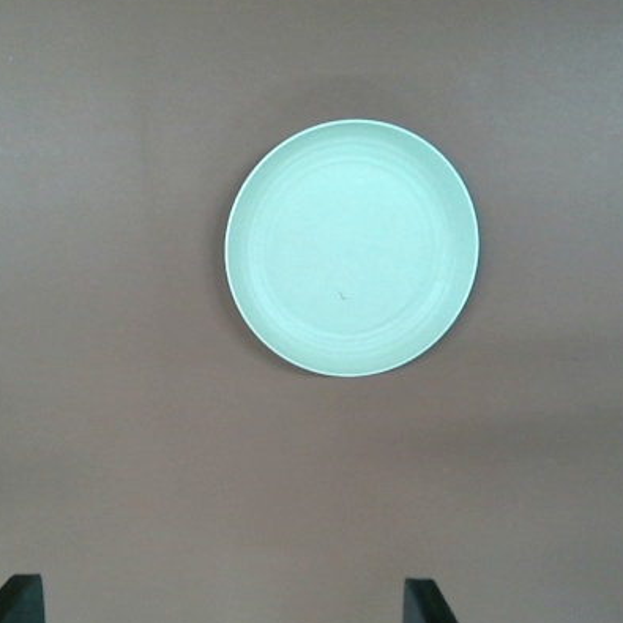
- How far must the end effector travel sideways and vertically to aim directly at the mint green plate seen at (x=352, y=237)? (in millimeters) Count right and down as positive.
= (90, -134)
